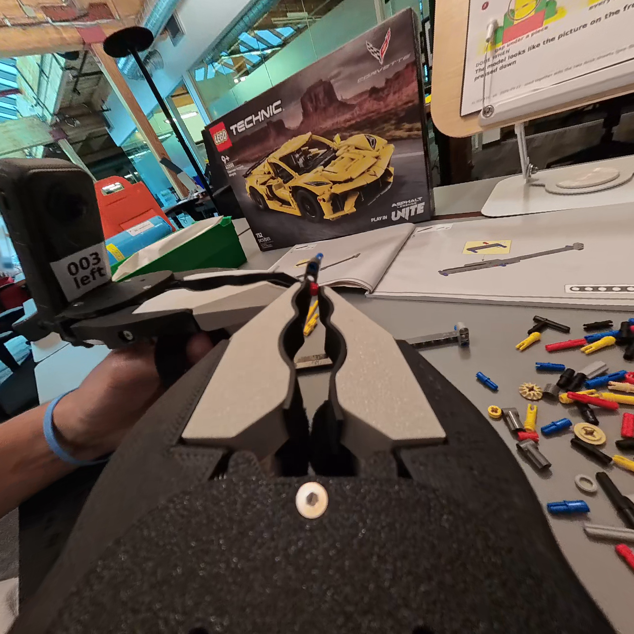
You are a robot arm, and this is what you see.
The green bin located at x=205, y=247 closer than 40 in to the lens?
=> Yes.
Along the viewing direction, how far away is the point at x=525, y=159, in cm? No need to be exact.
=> 40 cm.
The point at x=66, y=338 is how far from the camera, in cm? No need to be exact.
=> 18 cm.
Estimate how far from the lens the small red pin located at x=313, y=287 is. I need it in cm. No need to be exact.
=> 14 cm.
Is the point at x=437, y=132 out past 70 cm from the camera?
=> Yes.
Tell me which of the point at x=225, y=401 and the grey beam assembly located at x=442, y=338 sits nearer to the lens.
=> The point at x=225, y=401.
